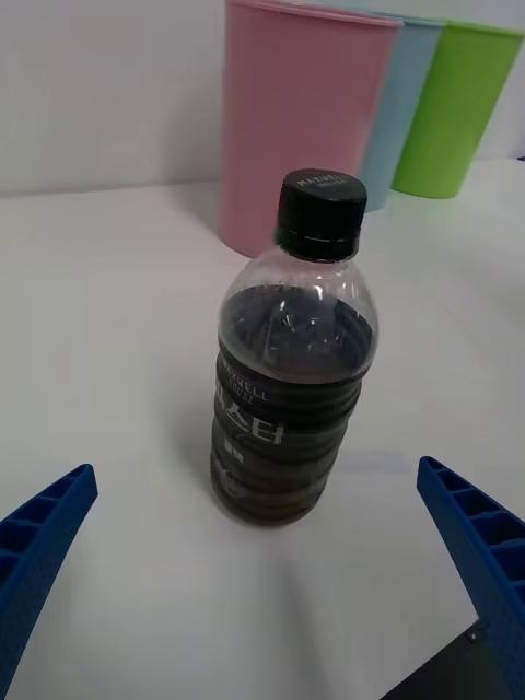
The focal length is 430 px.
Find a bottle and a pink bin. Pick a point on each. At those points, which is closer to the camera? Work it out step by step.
Bottle: at (295, 341), depth ≈ 16.0 cm
Pink bin: at (287, 89), depth ≈ 36.2 cm
Compare the depths: 16.0 < 36.2
Closer: bottle
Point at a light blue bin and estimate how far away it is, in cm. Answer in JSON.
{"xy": [412, 55], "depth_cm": 49.3}
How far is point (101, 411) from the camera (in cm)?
29.3
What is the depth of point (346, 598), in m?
0.22
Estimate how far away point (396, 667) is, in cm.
19.8
